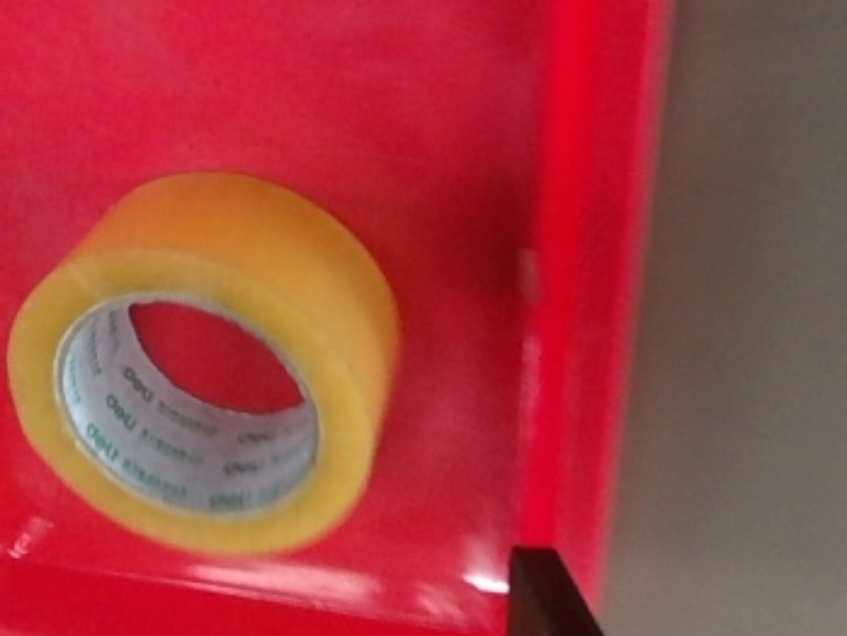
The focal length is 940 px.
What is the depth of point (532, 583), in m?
0.133
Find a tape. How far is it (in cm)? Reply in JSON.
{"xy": [197, 477], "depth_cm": 31.0}
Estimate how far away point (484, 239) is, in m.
0.282
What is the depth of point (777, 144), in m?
0.248
